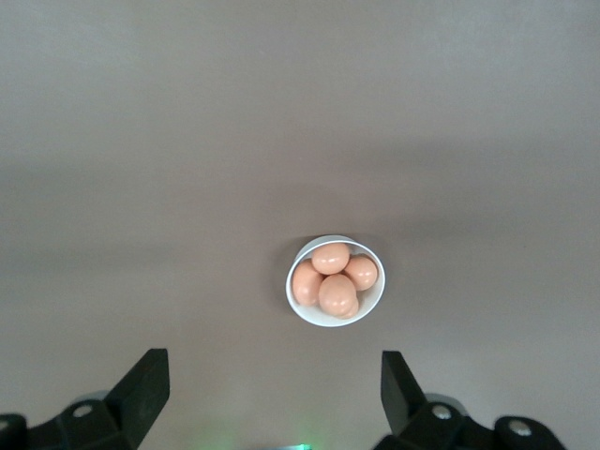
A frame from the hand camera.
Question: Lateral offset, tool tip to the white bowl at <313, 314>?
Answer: 1.1 inches to the right

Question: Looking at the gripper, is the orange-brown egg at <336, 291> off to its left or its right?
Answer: right

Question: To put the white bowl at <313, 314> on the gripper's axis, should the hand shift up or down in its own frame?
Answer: down

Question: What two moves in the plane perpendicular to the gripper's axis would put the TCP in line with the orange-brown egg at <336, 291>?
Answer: 2.0 inches to the right, 1.6 inches down

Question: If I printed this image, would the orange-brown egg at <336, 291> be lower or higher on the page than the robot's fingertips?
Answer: higher

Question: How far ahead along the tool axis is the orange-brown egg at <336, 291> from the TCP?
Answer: 9.3 inches

